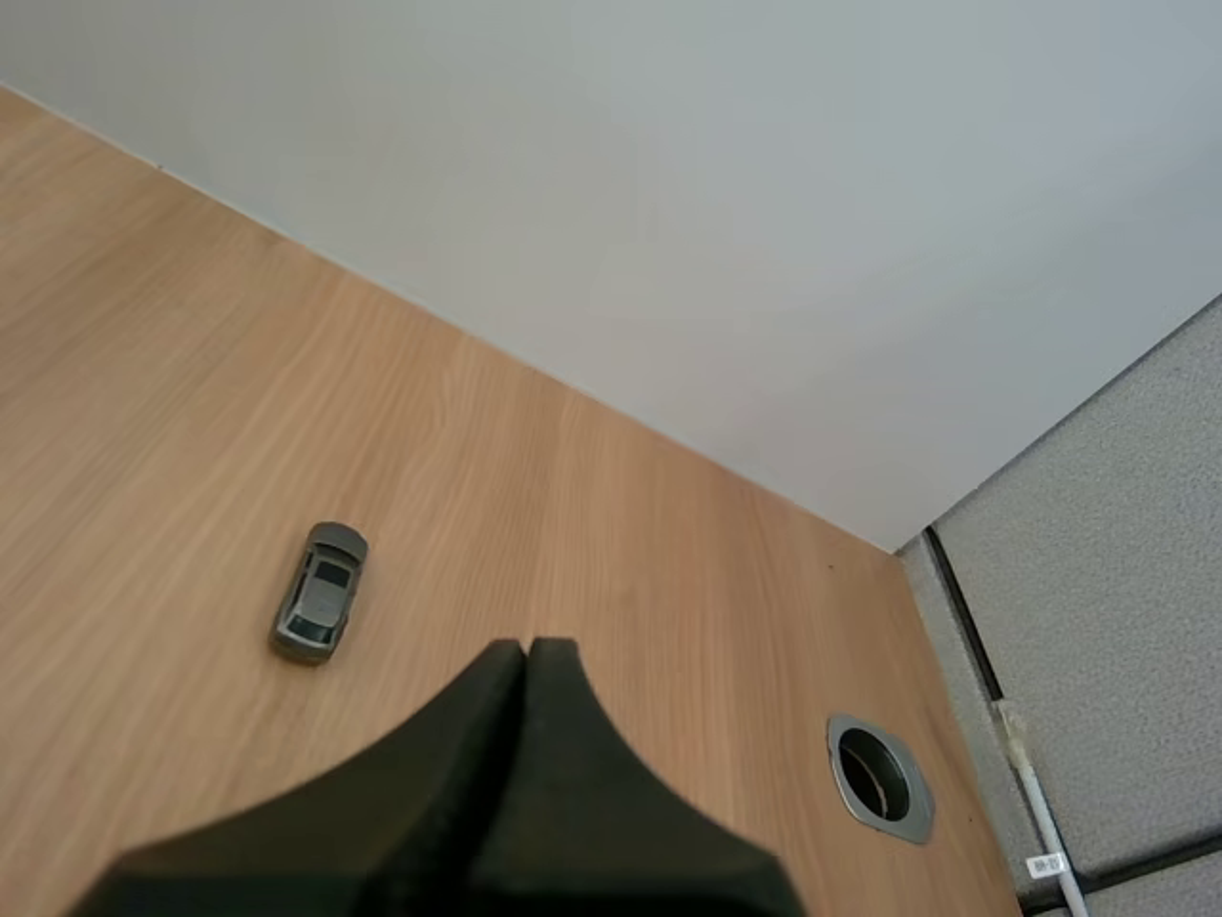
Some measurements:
- Could you tell me the width of the small dark grey toy car? (Unit: centimetres) Leave out the unit.
= 2.5
- I want to know how far the small dark grey toy car is from the camera. (Unit: centimetres) Leave out the unit.
= 28.9
